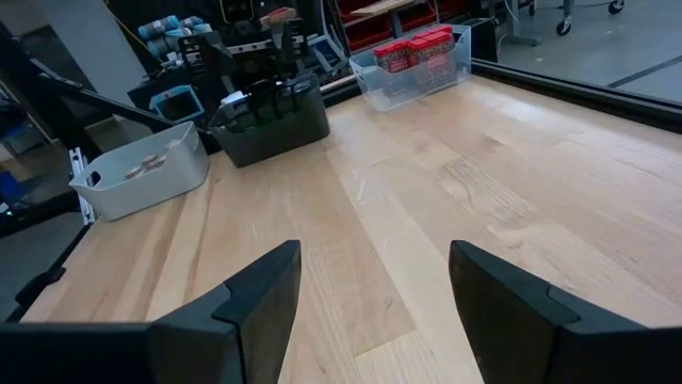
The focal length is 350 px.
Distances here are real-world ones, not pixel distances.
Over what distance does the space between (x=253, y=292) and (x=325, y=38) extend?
3.309 meters

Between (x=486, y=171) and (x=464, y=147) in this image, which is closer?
(x=486, y=171)

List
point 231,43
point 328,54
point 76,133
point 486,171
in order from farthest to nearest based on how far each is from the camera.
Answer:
point 328,54 → point 76,133 → point 231,43 → point 486,171

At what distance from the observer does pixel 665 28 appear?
2609 millimetres

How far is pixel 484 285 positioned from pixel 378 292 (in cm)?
20.0

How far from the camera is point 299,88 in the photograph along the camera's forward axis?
1.822 feet

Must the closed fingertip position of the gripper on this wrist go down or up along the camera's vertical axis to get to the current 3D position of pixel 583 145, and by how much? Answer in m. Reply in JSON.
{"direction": "up", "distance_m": 0.068}

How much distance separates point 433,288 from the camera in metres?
0.261

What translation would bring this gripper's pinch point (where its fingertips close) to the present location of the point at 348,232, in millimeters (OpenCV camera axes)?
(-4, 20, 241)

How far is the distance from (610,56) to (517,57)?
758 mm

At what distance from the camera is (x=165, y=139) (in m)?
0.649

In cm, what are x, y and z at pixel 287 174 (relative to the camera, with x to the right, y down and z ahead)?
(-8.3, -2.9, 51.3)

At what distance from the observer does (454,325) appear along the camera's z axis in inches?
9.06

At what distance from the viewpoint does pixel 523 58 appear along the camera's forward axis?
3.066 m

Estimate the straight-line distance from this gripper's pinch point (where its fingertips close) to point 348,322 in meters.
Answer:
0.170

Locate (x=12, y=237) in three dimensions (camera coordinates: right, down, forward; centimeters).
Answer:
(-65.9, 8.6, 67.8)

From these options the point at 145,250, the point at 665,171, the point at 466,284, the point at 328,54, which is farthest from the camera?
the point at 328,54

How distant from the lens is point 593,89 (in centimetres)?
40.4

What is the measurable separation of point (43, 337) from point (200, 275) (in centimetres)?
36.2

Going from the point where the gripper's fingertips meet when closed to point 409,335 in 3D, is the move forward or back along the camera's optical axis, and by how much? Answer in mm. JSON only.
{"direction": "forward", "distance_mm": 125}

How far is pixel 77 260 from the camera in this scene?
0.491 metres

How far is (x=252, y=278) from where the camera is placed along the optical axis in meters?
0.076

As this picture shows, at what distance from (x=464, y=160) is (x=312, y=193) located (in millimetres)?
188

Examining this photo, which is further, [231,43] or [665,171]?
[231,43]

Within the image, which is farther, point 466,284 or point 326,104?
point 326,104

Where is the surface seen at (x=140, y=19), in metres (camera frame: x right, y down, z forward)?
(-2.564, -2.207, 4.299)

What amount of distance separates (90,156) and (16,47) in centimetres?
19.7
